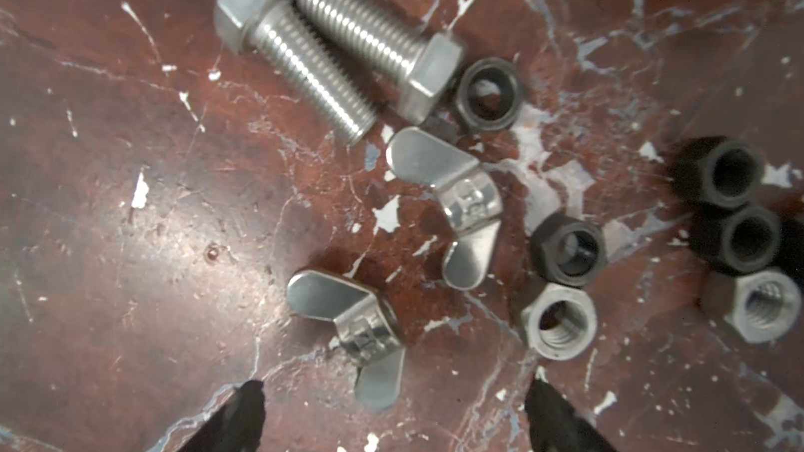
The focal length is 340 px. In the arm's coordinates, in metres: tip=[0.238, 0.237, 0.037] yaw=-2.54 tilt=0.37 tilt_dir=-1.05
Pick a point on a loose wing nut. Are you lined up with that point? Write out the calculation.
Loose wing nut: pixel (355, 327)
Going straight down, the gripper lands at: (386, 365)
Error right in the picture: about -0.010 m
Error up in the picture: about 0.013 m
Picture right, in the arm's axes = (cos(yaw), sin(yaw)) = (cos(-2.54), sin(-2.54)) = (-0.824, -0.566)
Picture up, in the arm's axes = (-sin(yaw), cos(yaw)) = (0.566, -0.824)
Move = error right * picture right + error up * picture up = -0.010 * (-0.824, -0.566) + 0.013 * (0.566, -0.824) = (0.016, -0.005) m
Target = tip + move = (0.238, 0.237) + (0.016, -0.005) = (0.254, 0.232) m
Distance to move = sqrt(0.016^2 + (-0.005)^2) = 0.017 m
Lined up (within 0.02 m)? 0.017 < 0.02, so yes
